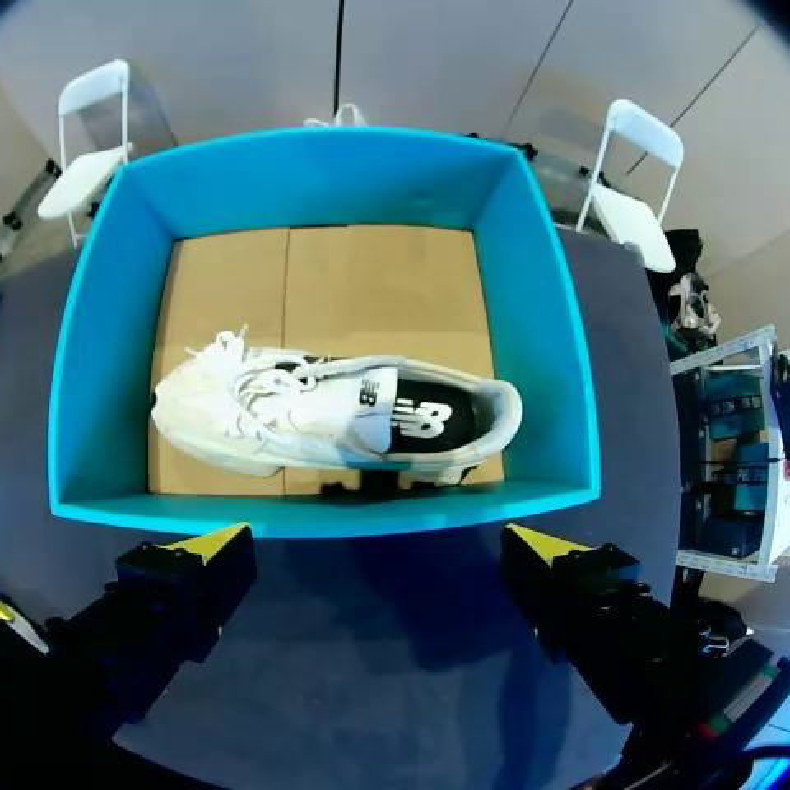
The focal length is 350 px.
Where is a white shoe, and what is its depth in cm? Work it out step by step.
Position in the image: (325, 420)
Endpoints: (326, 470), (345, 358)
Span in the image = sqrt((345 - 326)**2 + (470 - 358)**2) = 114 px
True span ~ 7.4 cm
Distance from the camera = focal length * true span / span in the image = 350 * 7.4 / 114 = 22.7 cm
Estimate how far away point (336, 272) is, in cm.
33.8
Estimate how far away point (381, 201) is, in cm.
31.3
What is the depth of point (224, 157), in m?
0.22
